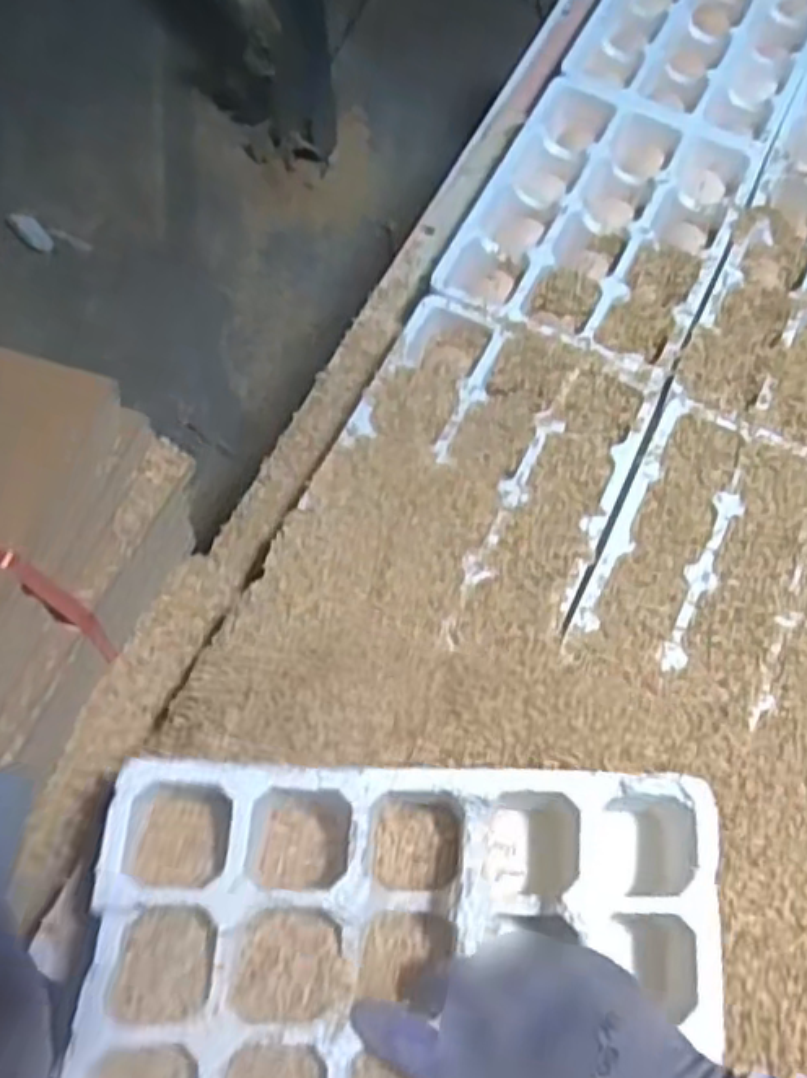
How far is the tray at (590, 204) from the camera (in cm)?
72.4
